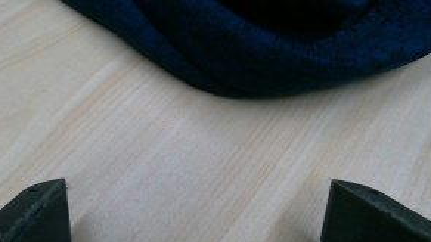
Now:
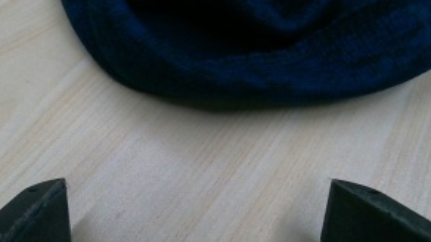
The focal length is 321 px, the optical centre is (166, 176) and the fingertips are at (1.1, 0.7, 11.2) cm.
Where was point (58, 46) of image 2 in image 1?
[76, 55]
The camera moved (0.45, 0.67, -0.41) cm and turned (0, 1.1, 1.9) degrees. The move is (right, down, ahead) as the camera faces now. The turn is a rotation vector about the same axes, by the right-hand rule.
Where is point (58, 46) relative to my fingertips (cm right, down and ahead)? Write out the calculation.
Match in image 1: (76, 55)
Lens distortion: small, but the parallax is too slight for a reliable depth
Estimated depth: about 15.2 cm
Right of the camera = (x - centre x) * depth / focal length = (58 - 166) * 15.2 / 321 = -5.1 cm
Down from the camera = (y - centre y) * depth / focal length = (46 - 176) * 15.2 / 321 = -6.2 cm
From the fingertips = (right, down, depth) - fingertips = (-5.1, -6.2, 15.2) - (1.1, 0.7, 11.2) = (-6.2, -6.9, 4.0) cm
Between the fingers? no
